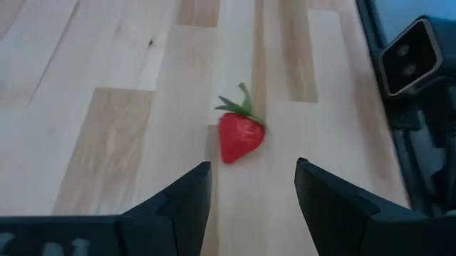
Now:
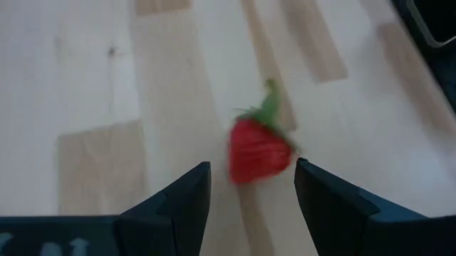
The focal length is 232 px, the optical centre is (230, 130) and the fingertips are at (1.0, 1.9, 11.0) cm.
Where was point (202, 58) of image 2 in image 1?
[212, 64]
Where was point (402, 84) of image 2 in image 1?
[358, 119]
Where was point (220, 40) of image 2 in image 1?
[230, 55]
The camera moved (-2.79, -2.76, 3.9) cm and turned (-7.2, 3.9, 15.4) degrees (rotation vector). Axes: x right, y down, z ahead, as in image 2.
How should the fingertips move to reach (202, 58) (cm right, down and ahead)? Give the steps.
In image 1: (212, 64)
Lens distortion: small
Corrected for the turn = (212, 64) rotated by (7.2, -3.9, -15.4) degrees = (173, 40)
Shift in x = 173 - 202 = -29 px
Pixels from centre = 173 - 230 = -57 px
Depth = (focal length * move right - pixels from centre * move ahead) / shift = (232 * (-2.79) - (-57) * 3.9) / (-29) = (-647.28 - (-222.3)) / (-29) = -424.98 / (-29) = 14.7 cm
Right of the camera = (x - centre x) * depth / focal length = (202 - 230) * 14.7 / 232 = -1.8 cm
Down from the camera = (y - centre y) * depth / focal length = (58 - 130) * 14.7 / 232 = -4.6 cm
Offset = (right, down, depth) - fingertips = (-1.8, -4.6, 14.7) - (1.0, 1.9, 11.0) = (-2.8, -6.5, 3.7) cm
Would the fingertips close on that exact spot? no
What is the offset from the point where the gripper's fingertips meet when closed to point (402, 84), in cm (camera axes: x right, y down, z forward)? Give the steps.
In image 1: (358, 119)
Lens distortion: small
Corrected for the turn = (358, 119) rotated by (7.2, -3.9, -15.4) degrees = (330, 59)
Shift in x = 330 - 402 = -72 px
Pixels from centre = 330 - 230 = 100 px
Depth = (focal length * move right - pixels from centre * move ahead) / shift = (232 * (-2.79) - 100 * 3.9) / (-72) = (-647.28 - 390) / (-72) = -1037.28 / (-72) = 14.4 cm
Right of the camera = (x - centre x) * depth / focal length = (402 - 230) * 14.4 / 232 = 10.7 cm
Down from the camera = (y - centre y) * depth / focal length = (84 - 130) * 14.4 / 232 = -2.9 cm
Offset = (right, down, depth) - fingertips = (10.7, -2.9, 14.4) - (1.0, 1.9, 11.0) = (9.7, -4.8, 3.4) cm
Would the fingertips close on that exact spot? no
